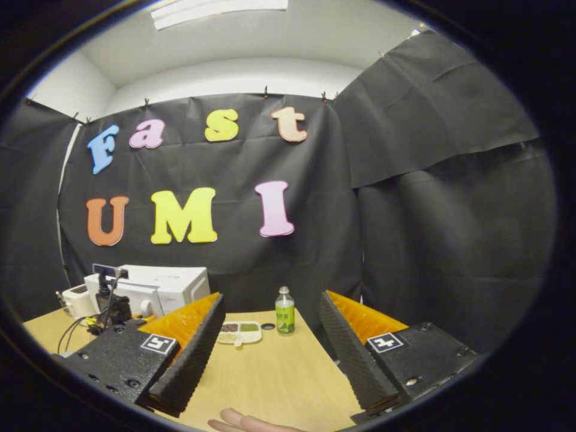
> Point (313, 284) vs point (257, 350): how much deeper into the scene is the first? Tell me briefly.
By about 45.6 centimeters.
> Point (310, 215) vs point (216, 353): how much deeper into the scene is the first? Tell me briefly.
By about 54.5 centimeters.
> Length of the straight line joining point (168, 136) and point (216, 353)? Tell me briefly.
Estimated: 118.3 centimeters.
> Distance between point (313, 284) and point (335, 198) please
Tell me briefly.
About 49.7 centimeters apart.
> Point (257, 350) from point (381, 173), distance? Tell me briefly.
90.2 centimeters or so.
